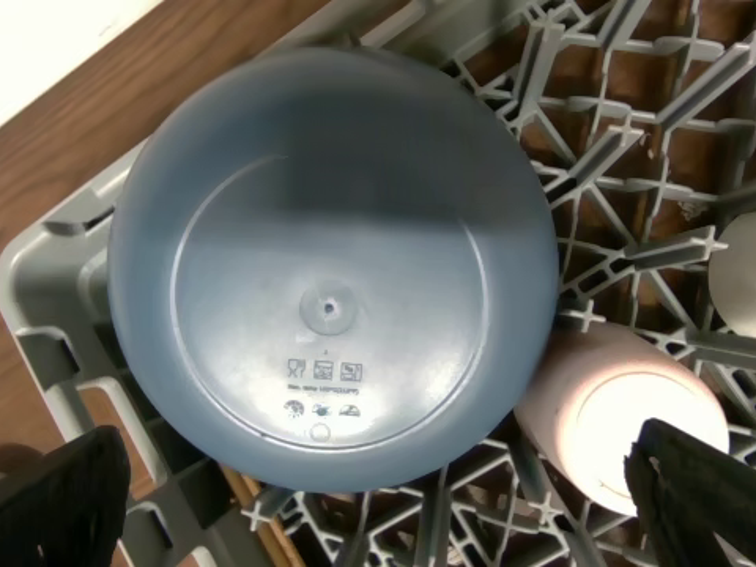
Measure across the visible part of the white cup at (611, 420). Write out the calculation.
Physical size ≈ 5.7 cm
Edge pixels: (561, 471), (673, 359)
Apparent size = sqrt((673 - 561)^2 + (471 - 359)^2) = 158 px
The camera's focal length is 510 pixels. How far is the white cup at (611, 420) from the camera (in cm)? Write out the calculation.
Distance = focal length * physical size / apparent size = 510 * 5.7 / 158 = 18.4 cm
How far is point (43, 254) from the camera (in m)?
0.244
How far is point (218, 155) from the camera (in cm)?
18.2
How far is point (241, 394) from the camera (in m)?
0.200
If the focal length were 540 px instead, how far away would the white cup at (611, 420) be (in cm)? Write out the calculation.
Distance = focal length * physical size / apparent size = 540 * 5.7 / 158 = 19.5 cm
